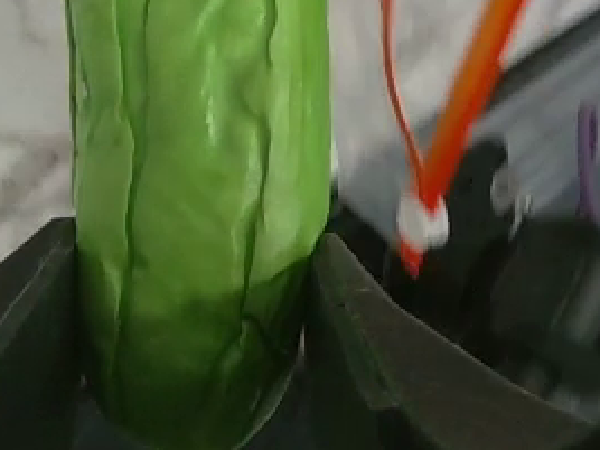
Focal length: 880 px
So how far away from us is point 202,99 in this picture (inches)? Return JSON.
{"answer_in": 4.9}
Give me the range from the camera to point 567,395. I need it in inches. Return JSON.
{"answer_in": 16.7}
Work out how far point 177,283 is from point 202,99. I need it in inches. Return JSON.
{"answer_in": 1.1}
